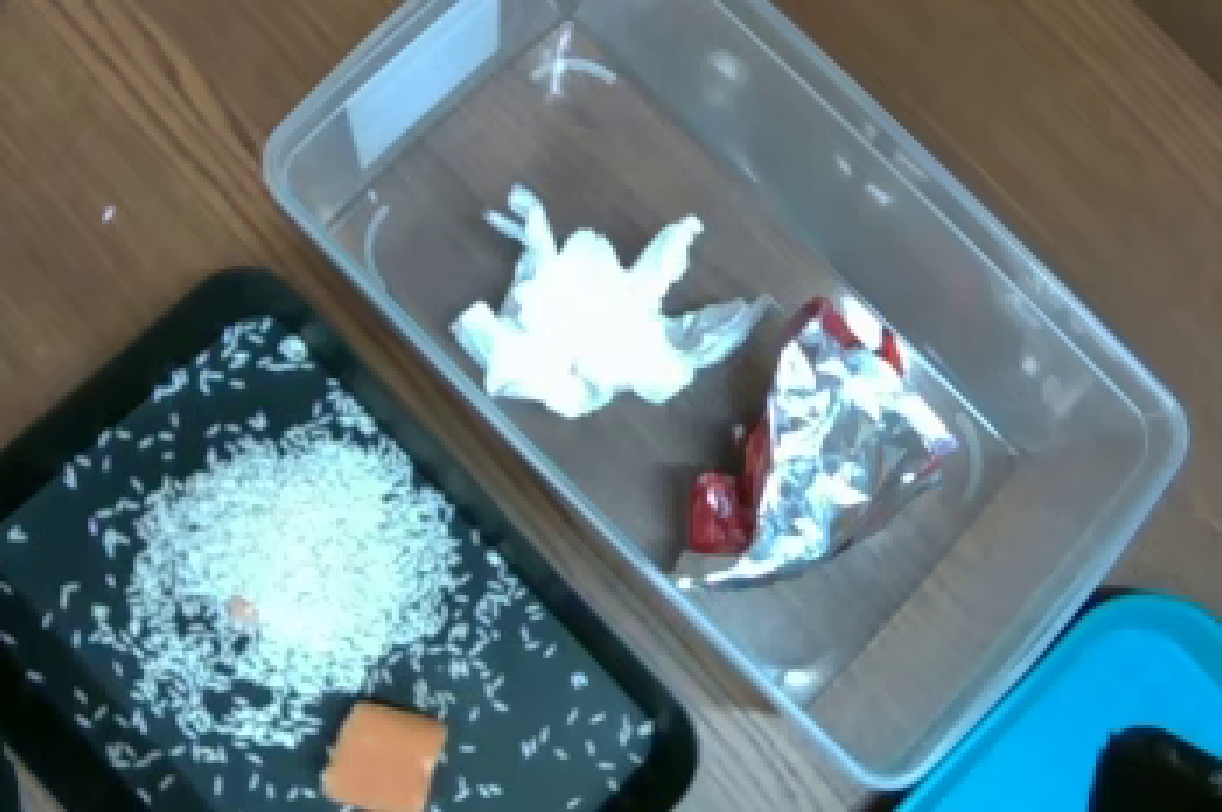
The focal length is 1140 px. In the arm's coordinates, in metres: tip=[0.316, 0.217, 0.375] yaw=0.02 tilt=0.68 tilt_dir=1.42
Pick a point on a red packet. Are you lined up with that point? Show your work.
Red packet: at (723, 512)
Where the gripper would land if lowered straight down: (421, 639)
Offset right in the image ≈ 0.113 m
Offset up in the image ≈ 0.050 m
Image right, in the arm's axes = (cos(yaw), sin(yaw)) = (cos(0.02), sin(0.02)) = (1.000, 0.020)
Image up, in the arm's axes = (-sin(yaw), cos(yaw)) = (-0.020, 1.000)
Move = offset right × image right + offset up × image up = 0.113 × (1.000, 0.020) + 0.050 × (-0.020, 1.000) = (0.112, 0.052) m
Target = tip + move = (0.316, 0.217) + (0.112, 0.052) = (0.428, 0.269) m
Distance to move = √(0.112² + 0.052²) = 0.123 m
Lined up (within 0.02 m)? 0.123 ≥ 0.02, so no
